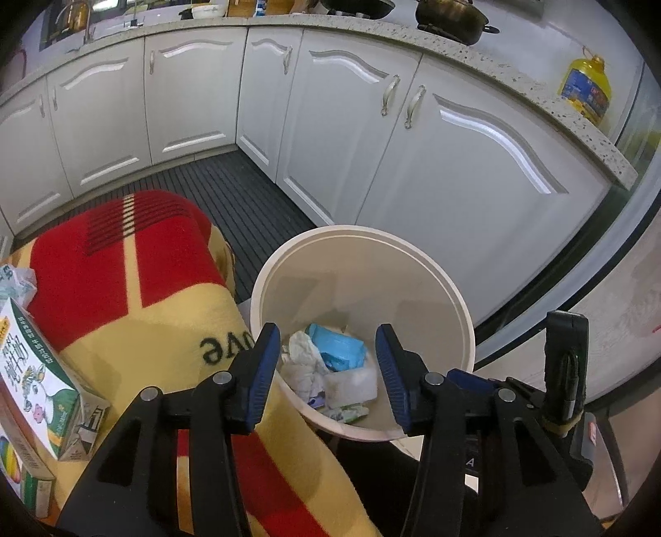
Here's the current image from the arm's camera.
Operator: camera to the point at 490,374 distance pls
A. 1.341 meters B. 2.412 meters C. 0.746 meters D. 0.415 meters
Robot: D. 0.415 meters
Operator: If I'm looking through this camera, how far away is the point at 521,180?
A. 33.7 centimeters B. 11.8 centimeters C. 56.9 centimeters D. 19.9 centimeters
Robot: A. 33.7 centimeters
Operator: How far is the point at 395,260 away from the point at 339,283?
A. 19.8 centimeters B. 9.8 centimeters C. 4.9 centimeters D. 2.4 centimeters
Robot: B. 9.8 centimeters
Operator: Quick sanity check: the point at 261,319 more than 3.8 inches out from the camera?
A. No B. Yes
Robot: B. Yes
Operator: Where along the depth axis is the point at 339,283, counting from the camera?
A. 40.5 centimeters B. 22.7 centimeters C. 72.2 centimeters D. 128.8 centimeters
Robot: A. 40.5 centimeters
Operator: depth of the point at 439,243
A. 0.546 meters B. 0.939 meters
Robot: A. 0.546 meters
